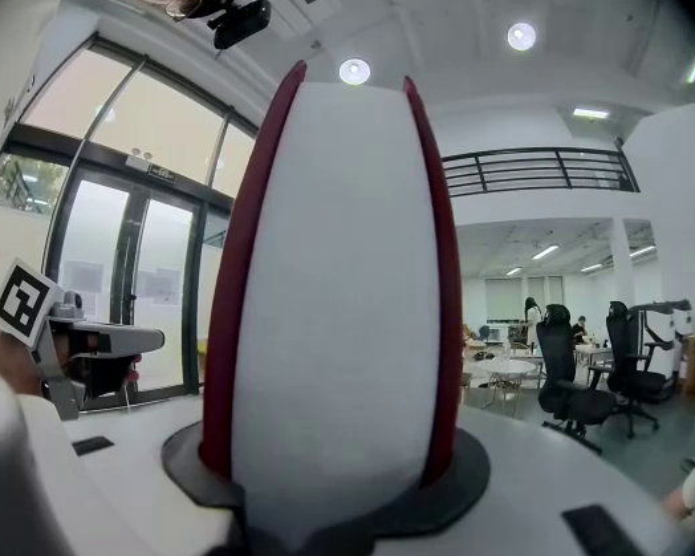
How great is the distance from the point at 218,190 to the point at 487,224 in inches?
161.08

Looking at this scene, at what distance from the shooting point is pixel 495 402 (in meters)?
1.951

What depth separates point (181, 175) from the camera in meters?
1.909

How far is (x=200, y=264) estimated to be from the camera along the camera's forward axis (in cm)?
226.6

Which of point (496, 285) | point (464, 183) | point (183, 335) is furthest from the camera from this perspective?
point (496, 285)

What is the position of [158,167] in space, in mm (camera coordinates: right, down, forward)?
(-2199, -1380, 1622)

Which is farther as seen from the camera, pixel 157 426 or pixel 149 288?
pixel 149 288

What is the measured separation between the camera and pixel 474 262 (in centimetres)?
564.9

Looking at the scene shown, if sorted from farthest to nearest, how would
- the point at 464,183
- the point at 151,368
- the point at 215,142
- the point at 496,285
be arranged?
the point at 496,285
the point at 464,183
the point at 215,142
the point at 151,368

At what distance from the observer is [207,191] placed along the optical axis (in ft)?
7.452

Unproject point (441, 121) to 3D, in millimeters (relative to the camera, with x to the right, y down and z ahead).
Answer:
(1939, -3144, 3354)

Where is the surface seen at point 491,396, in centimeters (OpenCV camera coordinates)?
(197.8, 153.2, 216.1)

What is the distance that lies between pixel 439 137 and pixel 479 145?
2.495 ft

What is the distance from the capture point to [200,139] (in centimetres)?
222.8

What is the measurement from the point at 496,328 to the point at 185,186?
9210mm

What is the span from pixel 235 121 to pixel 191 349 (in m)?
3.805

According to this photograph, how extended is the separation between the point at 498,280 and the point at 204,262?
8.780 m

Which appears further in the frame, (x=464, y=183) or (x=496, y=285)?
(x=496, y=285)

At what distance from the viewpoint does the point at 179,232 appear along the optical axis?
200.5cm

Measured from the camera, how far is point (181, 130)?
1.928 metres

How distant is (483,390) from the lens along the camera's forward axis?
2.390m

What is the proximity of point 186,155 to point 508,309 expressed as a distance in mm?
9718

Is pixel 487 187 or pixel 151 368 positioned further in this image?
pixel 487 187
